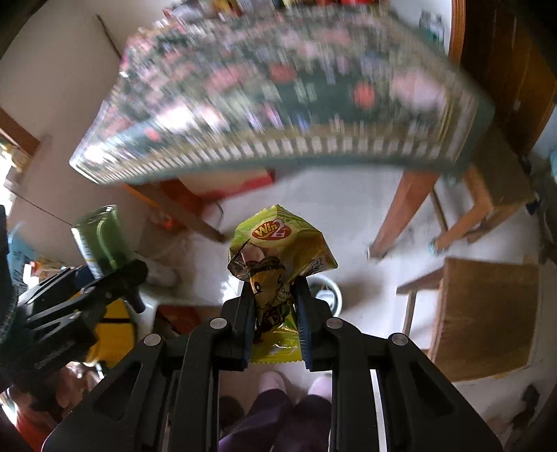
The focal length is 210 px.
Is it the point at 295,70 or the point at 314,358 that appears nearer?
the point at 314,358

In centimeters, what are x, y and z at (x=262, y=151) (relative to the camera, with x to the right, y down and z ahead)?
(-1.1, -9.2, 24.0)

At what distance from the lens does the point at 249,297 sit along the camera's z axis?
0.306 feet

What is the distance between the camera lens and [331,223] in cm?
83.3

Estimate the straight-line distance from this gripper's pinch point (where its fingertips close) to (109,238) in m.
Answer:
0.13

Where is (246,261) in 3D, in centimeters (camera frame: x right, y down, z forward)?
(-1.1, 1.4, 9.6)

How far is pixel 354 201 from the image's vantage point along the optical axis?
0.83 meters

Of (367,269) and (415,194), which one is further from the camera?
(367,269)

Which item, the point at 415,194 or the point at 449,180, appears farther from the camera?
the point at 449,180

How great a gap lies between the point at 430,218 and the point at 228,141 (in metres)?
0.85

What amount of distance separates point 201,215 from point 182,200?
148mm

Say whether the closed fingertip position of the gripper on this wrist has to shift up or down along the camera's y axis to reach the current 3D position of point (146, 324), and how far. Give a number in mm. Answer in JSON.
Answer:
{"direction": "down", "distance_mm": 220}

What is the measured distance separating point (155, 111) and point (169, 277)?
0.81 metres

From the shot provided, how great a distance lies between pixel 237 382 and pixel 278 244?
2.905 ft

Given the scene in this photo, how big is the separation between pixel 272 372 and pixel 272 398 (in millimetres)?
130

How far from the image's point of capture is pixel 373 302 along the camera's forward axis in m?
0.68

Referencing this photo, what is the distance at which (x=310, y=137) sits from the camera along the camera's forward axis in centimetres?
20.3

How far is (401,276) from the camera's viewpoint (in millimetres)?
678

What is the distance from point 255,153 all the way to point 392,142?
157 millimetres

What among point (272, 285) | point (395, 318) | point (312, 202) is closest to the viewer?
point (272, 285)

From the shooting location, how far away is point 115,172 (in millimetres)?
345

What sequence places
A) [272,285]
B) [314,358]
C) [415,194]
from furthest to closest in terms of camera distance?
[415,194] → [272,285] → [314,358]

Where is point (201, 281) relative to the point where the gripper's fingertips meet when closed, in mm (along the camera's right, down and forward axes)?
(-318, 196, 775)

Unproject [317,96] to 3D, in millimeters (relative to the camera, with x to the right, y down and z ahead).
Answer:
(38, -113, 153)

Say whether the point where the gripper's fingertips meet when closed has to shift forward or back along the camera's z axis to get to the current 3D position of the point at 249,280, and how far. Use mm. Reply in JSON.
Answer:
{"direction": "back", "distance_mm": 33}

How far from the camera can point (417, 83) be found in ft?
0.39

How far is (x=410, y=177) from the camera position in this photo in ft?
0.86
